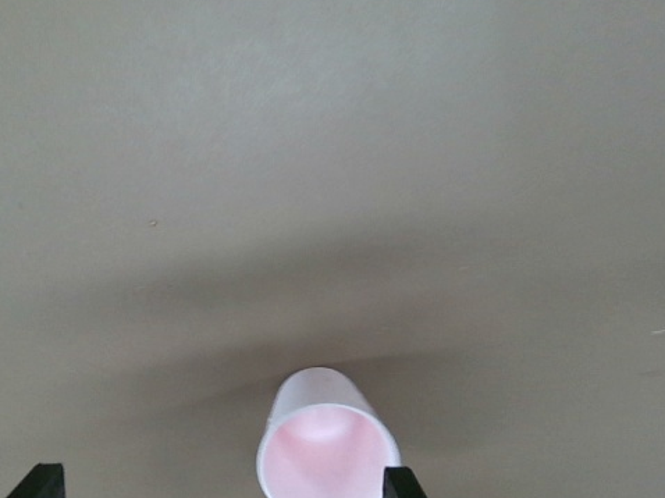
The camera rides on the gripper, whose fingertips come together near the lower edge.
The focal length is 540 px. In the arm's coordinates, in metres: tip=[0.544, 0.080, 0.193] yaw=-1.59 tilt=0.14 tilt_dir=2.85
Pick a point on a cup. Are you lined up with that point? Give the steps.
Cup: pixel (316, 491)
Spot straight below the gripper: (256, 300)
Gap right in the image ≈ 0.037 m
Gap up in the image ≈ -0.103 m
Image right, in the arm's axes = (cos(yaw), sin(yaw)) = (cos(-1.59), sin(-1.59)) = (-0.019, -1.000)
Image up, in the arm's axes = (-sin(yaw), cos(yaw)) = (1.000, -0.019)
Move = gap right * image right + gap up * image up = 0.037 * (-0.019, -1.000) + (-0.103) * (1.000, -0.019) = (-0.104, -0.035) m
Target = tip + move = (0.544, 0.080) + (-0.104, -0.035) = (0.440, 0.045) m
Distance to move = sqrt((-0.104)^2 + (-0.035)^2) = 0.110 m
Lined up (within 0.02 m)? 0.110 >= 0.02, so no
